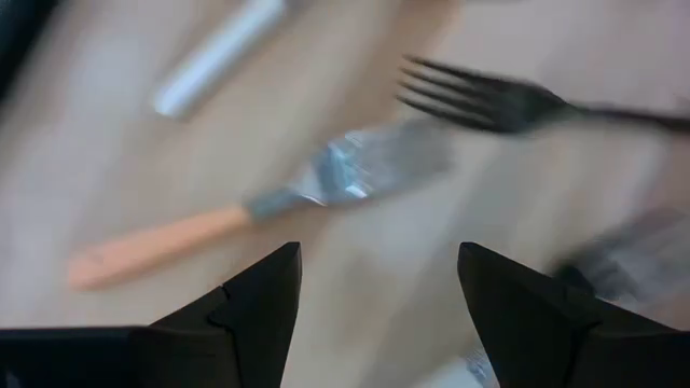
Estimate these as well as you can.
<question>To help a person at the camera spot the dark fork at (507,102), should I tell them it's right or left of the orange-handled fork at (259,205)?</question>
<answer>Right</answer>
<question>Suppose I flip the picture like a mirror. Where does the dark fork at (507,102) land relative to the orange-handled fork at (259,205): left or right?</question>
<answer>Left</answer>
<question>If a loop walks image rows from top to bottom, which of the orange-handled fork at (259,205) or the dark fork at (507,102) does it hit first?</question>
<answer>The dark fork</answer>
